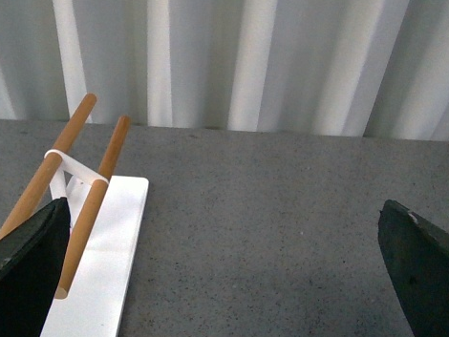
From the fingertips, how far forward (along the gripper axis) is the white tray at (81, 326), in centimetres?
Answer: 14 cm
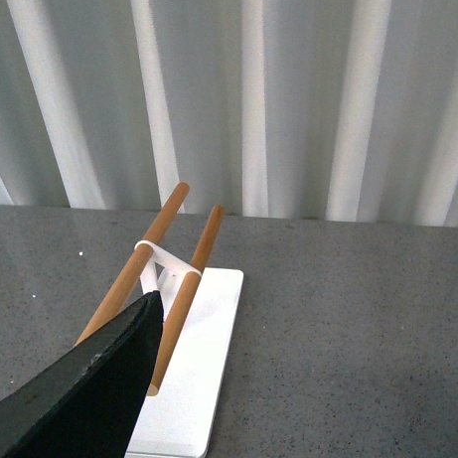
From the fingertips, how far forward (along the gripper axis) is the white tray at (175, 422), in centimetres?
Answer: 14 cm
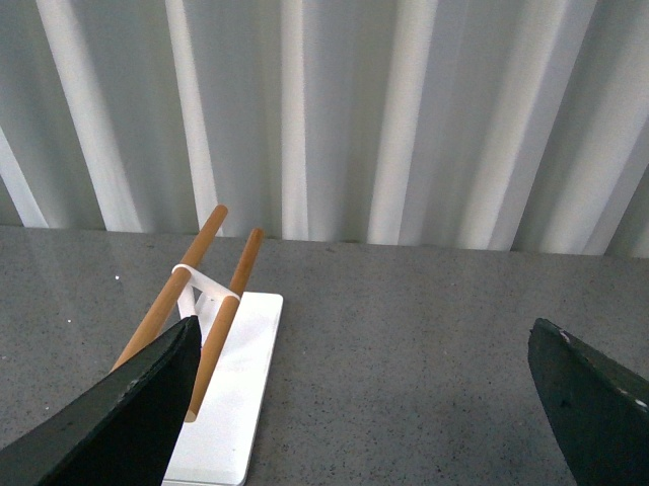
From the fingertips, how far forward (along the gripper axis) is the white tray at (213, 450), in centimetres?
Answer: 14 cm
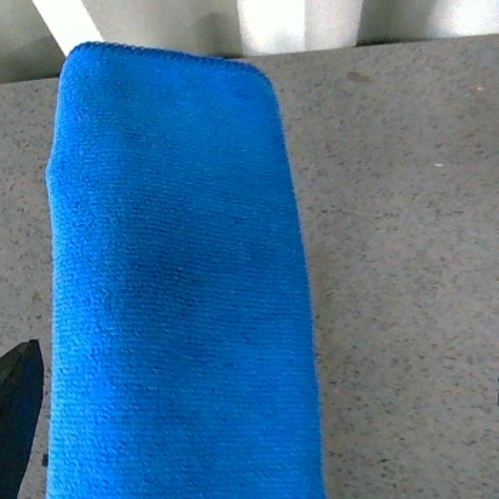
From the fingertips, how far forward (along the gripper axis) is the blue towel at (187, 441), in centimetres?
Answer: 6 cm
